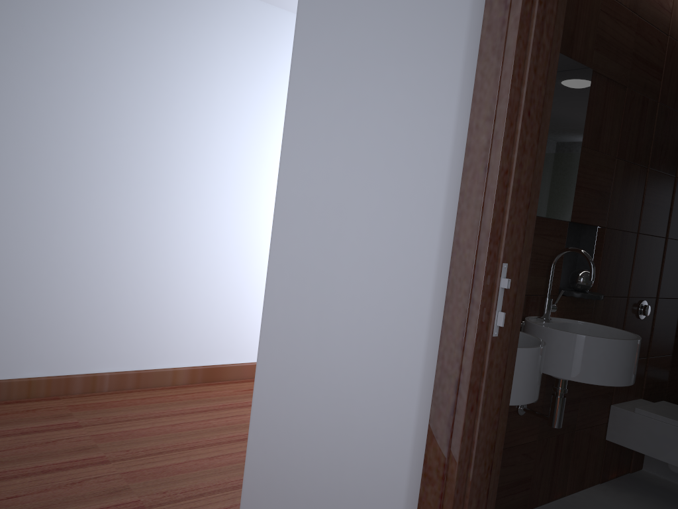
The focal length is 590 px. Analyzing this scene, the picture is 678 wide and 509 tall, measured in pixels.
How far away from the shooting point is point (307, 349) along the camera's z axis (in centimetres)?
155

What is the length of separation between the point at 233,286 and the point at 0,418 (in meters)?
1.50

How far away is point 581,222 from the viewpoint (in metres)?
2.54

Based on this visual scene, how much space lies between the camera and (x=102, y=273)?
3.34m

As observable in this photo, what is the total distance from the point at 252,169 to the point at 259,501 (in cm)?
252

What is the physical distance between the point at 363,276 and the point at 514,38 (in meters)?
0.62

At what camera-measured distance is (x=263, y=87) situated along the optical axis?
3818mm

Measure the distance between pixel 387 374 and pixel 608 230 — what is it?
5.99 ft

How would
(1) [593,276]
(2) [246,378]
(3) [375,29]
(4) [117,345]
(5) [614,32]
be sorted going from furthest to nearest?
(2) [246,378], (4) [117,345], (5) [614,32], (1) [593,276], (3) [375,29]

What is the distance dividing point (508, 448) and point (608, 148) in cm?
138

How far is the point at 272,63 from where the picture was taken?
3.84 m

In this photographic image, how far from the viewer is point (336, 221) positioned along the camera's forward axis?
1.49 meters

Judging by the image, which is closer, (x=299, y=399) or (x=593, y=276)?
(x=299, y=399)

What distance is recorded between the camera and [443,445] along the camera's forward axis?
3.64ft

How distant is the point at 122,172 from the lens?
3333 mm

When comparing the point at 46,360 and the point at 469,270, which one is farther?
the point at 46,360

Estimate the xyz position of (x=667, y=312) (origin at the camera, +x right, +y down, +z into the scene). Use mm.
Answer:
(1779, 314, 3178)

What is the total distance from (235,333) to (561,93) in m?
2.52

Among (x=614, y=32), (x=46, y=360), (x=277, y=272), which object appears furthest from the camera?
(x=46, y=360)

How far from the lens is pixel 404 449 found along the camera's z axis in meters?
1.26

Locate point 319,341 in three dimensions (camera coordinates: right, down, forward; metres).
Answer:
(-0.05, 0.22, 1.51)

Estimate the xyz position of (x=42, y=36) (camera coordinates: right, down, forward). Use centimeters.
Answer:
(-152, -111, 300)

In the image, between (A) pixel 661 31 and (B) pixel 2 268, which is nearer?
(A) pixel 661 31
